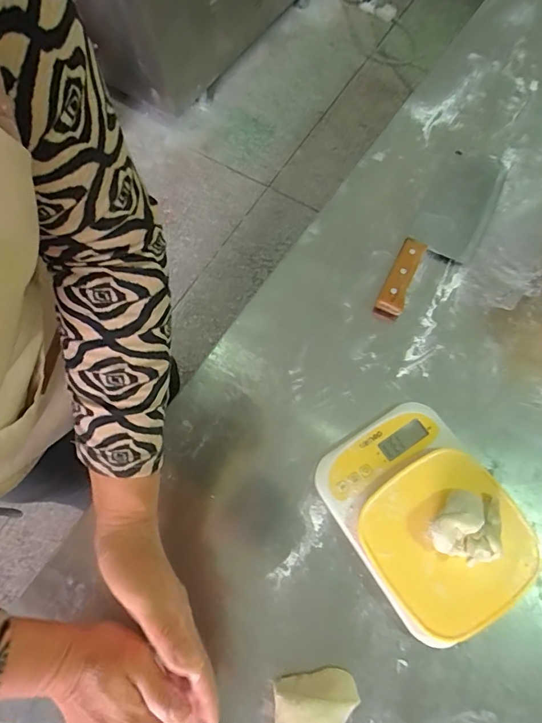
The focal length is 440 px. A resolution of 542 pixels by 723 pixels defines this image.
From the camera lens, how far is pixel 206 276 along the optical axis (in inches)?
57.05

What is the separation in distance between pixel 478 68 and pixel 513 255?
12.35 inches

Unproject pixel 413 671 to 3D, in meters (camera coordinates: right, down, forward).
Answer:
(0.131, 0.283, 0.403)

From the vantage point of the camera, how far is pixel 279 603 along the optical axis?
0.421 meters

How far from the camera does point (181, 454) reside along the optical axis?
47.2 centimetres

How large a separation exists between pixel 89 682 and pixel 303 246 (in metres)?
0.486

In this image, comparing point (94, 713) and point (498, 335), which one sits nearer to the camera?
point (94, 713)

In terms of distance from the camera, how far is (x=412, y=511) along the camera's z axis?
420mm

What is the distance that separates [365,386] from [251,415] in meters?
0.131

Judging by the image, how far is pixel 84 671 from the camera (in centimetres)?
34.3

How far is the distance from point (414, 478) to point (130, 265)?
31.9 centimetres

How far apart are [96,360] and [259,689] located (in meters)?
0.331

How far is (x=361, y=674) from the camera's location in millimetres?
402

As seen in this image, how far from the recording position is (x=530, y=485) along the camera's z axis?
45.7cm

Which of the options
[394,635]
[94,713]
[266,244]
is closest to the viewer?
[94,713]

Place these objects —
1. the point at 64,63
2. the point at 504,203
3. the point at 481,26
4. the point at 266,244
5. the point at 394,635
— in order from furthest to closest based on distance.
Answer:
the point at 266,244
the point at 481,26
the point at 504,203
the point at 394,635
the point at 64,63

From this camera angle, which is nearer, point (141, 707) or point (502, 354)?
point (141, 707)

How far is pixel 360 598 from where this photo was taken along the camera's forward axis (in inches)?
16.66

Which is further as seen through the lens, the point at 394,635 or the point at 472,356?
the point at 472,356

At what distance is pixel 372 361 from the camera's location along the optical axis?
503mm

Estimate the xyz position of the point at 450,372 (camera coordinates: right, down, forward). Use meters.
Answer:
(0.202, 0.013, 0.495)

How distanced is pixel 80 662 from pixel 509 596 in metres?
0.366

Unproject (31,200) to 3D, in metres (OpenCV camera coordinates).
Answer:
(-0.111, -0.074, 0.204)
